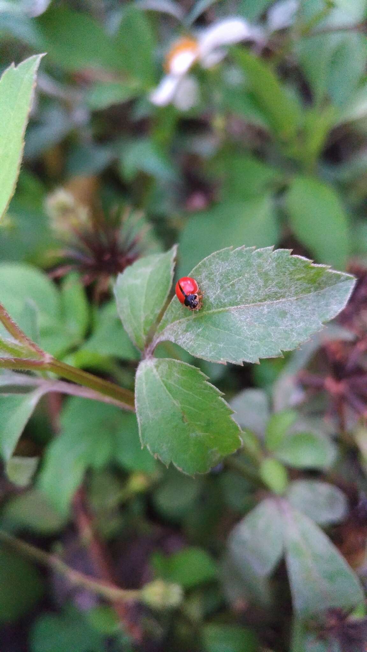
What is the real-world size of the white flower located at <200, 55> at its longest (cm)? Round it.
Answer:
That's around 3 cm.
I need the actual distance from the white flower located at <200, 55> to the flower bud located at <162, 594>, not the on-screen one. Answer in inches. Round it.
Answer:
Estimated: 5 in.
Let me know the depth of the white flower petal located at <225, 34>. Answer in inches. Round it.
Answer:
About 5 in.
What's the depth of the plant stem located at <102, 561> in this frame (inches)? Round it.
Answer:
It's roughly 6 in from the lens.
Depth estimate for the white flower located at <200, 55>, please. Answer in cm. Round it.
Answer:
About 14 cm from the camera.
